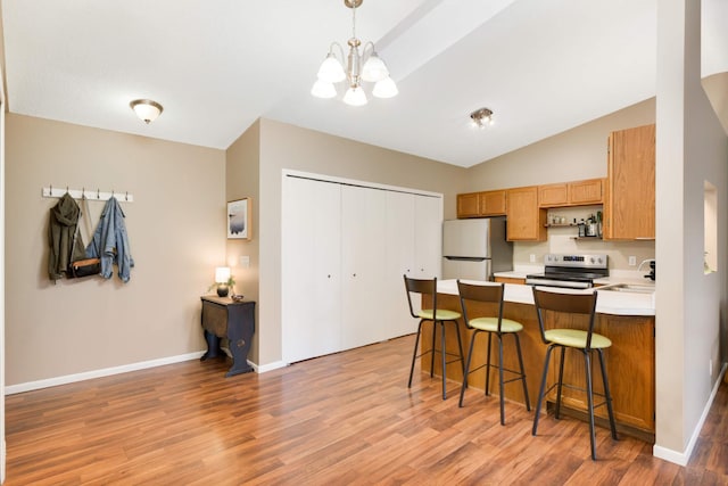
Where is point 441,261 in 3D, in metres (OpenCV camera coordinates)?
(1.17, 0.27, 5.71)

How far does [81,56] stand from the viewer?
2768 millimetres

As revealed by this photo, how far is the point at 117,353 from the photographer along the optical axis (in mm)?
3758

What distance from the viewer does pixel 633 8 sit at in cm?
276

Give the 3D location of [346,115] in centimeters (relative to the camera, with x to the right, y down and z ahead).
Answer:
(-18, -133, 398)

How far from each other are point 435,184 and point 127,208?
3854mm

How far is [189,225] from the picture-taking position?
13.7 feet

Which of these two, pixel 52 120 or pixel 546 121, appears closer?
pixel 52 120

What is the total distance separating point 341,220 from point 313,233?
43cm

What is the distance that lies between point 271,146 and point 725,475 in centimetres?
407

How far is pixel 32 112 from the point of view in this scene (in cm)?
329

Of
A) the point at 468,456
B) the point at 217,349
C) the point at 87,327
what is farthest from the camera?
the point at 217,349

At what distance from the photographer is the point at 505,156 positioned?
220 inches

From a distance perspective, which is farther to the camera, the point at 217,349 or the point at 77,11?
the point at 217,349

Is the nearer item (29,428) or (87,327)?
(29,428)

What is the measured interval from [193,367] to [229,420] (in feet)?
4.66

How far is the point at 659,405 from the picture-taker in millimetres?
2238

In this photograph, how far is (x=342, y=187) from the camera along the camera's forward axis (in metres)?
4.48

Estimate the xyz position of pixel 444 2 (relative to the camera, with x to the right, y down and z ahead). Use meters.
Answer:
(0.54, -1.60, 2.55)

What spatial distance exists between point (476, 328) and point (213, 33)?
113 inches

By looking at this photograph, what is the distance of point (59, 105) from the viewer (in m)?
3.25

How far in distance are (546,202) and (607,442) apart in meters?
3.29

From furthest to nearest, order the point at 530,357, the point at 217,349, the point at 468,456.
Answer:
the point at 217,349 > the point at 530,357 > the point at 468,456
